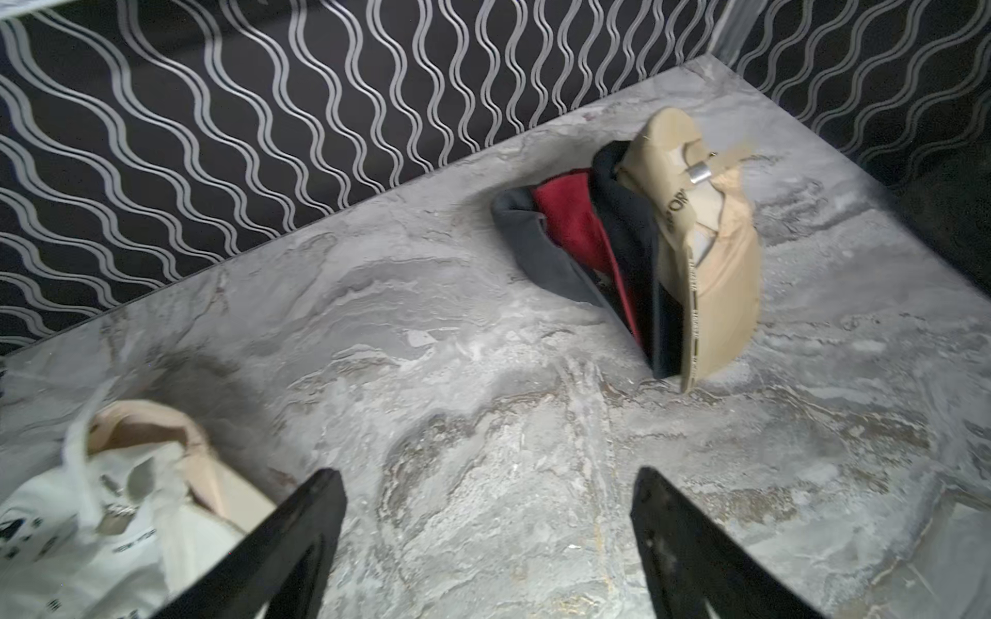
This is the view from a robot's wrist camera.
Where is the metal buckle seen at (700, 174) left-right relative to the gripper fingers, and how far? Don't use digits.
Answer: Right by two hundred twenty-six millimetres
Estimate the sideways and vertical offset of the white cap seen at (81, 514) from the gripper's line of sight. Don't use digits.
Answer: Left by three hundred thirty-eight millimetres; down by one hundred ninety-seven millimetres
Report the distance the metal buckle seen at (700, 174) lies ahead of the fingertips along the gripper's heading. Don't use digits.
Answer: Three hundred eighteen millimetres
